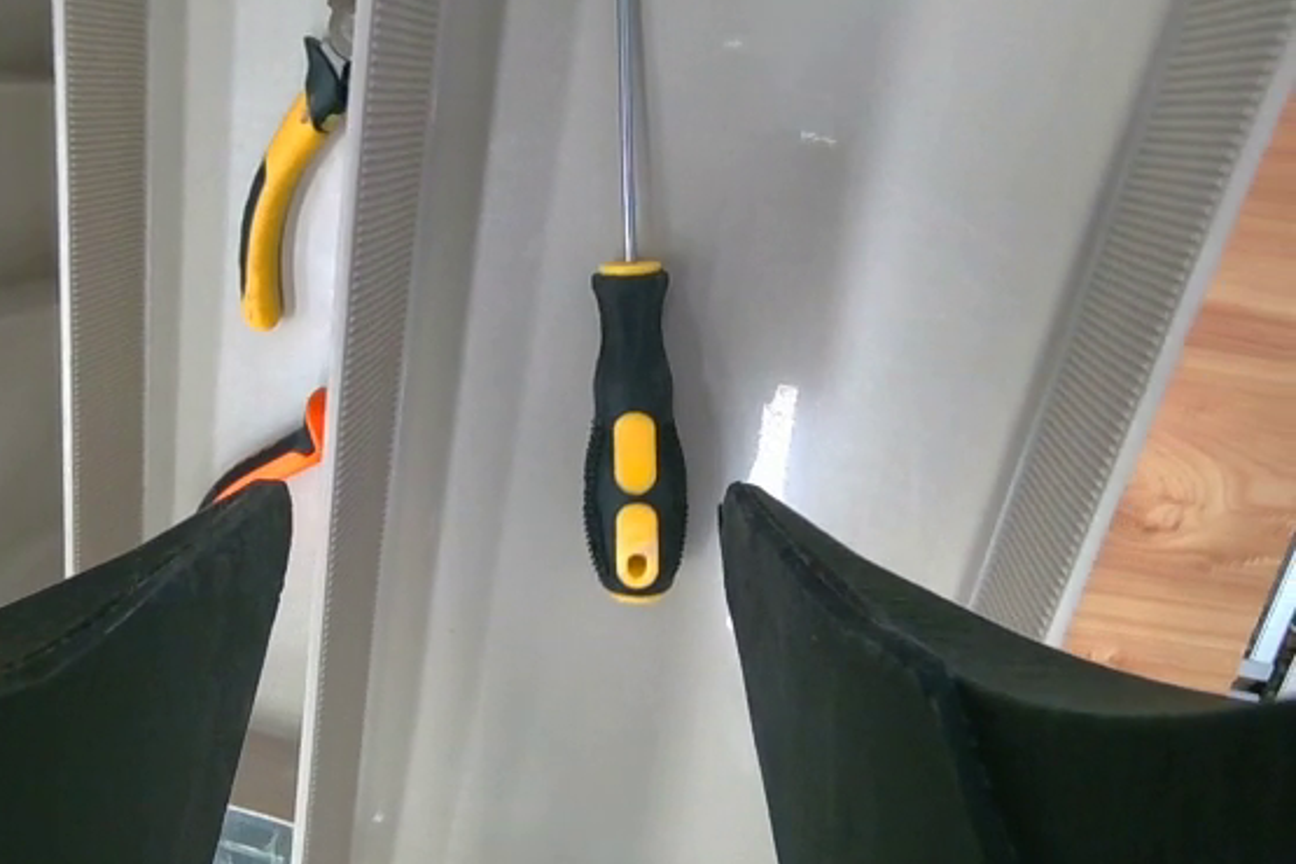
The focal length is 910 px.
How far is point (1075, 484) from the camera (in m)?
0.191
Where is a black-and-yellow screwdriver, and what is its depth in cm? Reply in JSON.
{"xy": [633, 461], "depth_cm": 21.5}
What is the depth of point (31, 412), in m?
0.467
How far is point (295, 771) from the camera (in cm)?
35.7
